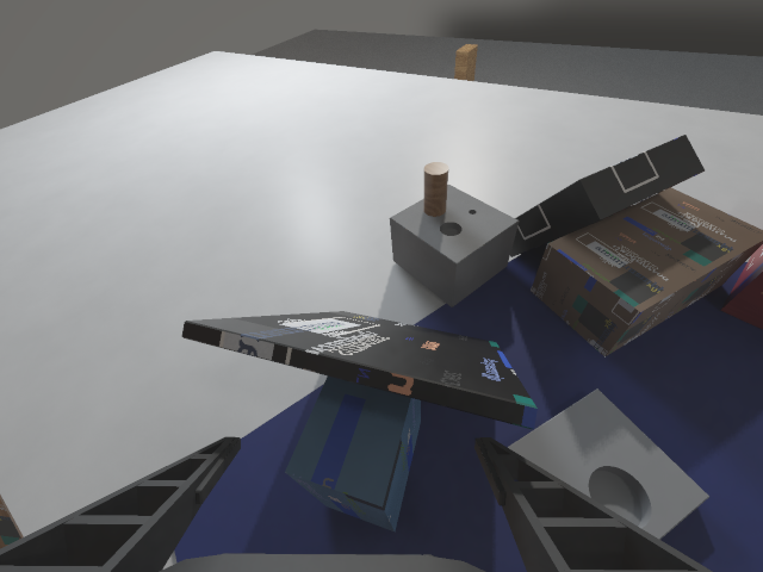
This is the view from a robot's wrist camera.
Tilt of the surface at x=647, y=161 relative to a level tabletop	36 degrees
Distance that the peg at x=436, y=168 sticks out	0.037 m
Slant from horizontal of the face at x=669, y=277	0 degrees
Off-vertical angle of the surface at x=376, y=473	90 degrees
